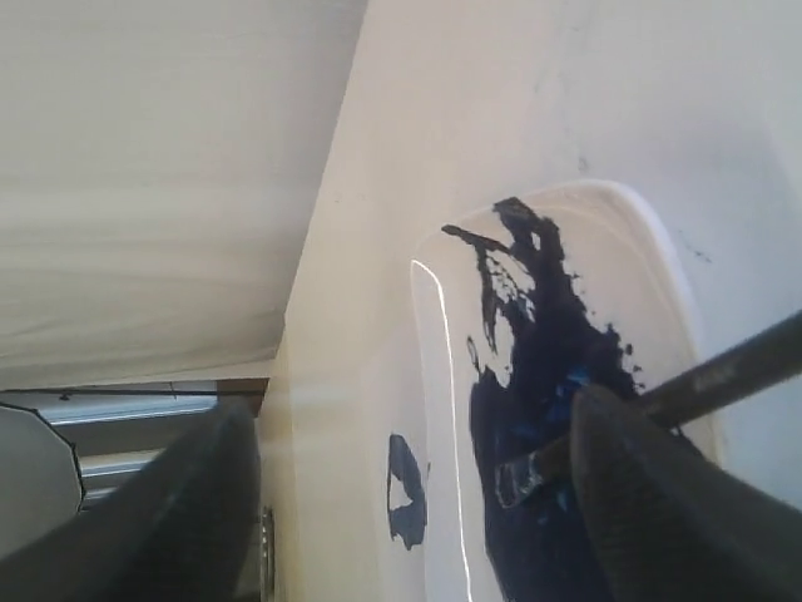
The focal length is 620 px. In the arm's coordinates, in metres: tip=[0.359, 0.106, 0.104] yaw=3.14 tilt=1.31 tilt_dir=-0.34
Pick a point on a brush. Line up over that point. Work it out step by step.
Brush: pixel (727, 370)
Going straight down, the gripper lands at: (720, 424)
Error right in the image ≈ 0.005 m
Error up in the image ≈ 0.013 m
Image right, in the arm's axes = (cos(yaw), sin(yaw)) = (cos(3.14), sin(3.14)) = (-1.000, 0.002)
Image up, in the arm's axes = (-sin(yaw), cos(yaw)) = (-0.002, -1.000)
Move = error right × image right + error up × image up = 0.005 × (-1.000, 0.002) + 0.013 × (-0.002, -1.000) = (-0.005, -0.013) m
New position = tip + move = (0.359, 0.106) + (-0.005, -0.013) = (0.354, 0.093) m
Distance to move = √((-0.005)² + (-0.013)²) = 0.014 m
Lined up to begin with (within 0.02 m)? 0.014 < 0.02, so yes
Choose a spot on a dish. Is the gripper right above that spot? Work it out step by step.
Dish: pixel (653, 252)
Going straight down, the gripper lands at: (720, 424)
Error right in the image ≈ -0.052 m
Error up in the image ≈ 0.039 m
Image right, in the arm's axes = (cos(yaw), sin(yaw)) = (cos(3.14), sin(3.14)) = (-1.000, 0.002)
Image up, in the arm's axes = (-sin(yaw), cos(yaw)) = (-0.002, -1.000)
Move = error right × image right + error up × image up = -0.052 × (-1.000, 0.002) + 0.039 × (-0.002, -1.000) = (0.052, -0.039) m
New position = tip + move = (0.359, 0.106) + (0.052, -0.039) = (0.411, 0.067) m
Distance to move = √(0.052² + (-0.039)²) = 0.065 m
Lined up (within 0.02 m)? 0.065 ≥ 0.02, so no
